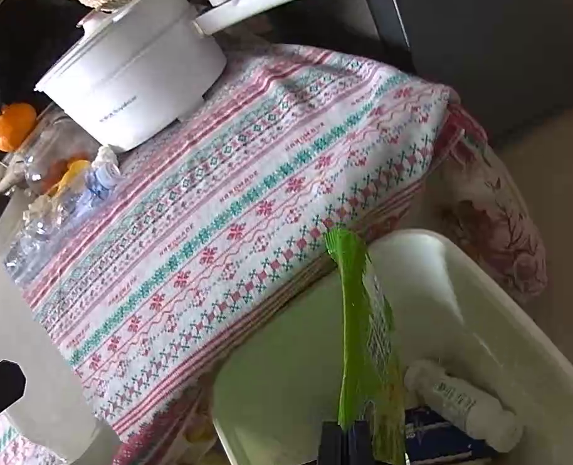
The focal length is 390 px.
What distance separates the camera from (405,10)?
403 mm

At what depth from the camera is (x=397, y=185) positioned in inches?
10.50

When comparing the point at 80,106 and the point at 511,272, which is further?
the point at 80,106

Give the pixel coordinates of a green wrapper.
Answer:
(363,326)

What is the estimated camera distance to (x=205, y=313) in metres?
0.259

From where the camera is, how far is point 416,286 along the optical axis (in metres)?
0.313

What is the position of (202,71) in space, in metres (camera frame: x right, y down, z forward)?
(-0.113, -0.214, 0.469)

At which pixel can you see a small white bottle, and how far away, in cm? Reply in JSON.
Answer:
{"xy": [462, 405], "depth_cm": 32.6}

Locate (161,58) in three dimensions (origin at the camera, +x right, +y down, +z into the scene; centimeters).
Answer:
(-15.4, -21.8, 42.1)

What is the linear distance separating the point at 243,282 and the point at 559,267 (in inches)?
17.84

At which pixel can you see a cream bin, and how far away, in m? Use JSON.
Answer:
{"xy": [530, 332], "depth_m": 0.198}

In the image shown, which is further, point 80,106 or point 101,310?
point 80,106

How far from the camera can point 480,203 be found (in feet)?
1.049

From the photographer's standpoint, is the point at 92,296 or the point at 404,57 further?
the point at 404,57

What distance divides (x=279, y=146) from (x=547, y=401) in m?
0.296

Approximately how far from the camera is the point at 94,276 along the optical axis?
37.9 centimetres

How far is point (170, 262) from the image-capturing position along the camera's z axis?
317mm

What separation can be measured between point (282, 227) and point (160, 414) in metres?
0.155

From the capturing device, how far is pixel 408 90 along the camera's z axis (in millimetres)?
285

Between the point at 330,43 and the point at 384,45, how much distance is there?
186 mm
